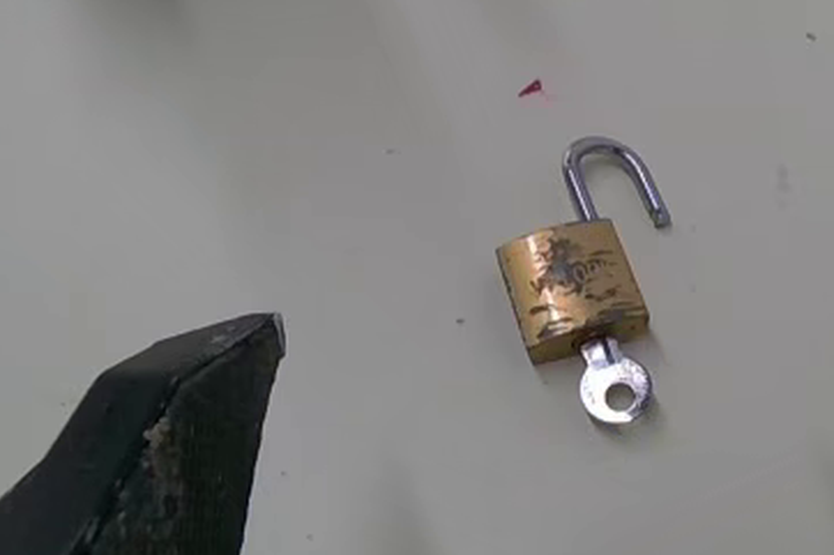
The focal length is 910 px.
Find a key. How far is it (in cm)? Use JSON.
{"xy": [609, 385], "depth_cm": 17.4}
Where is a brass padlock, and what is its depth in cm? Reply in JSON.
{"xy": [572, 293], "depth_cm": 17.3}
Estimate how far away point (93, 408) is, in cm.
7.2
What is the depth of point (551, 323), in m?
0.17
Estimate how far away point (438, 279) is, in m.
0.19
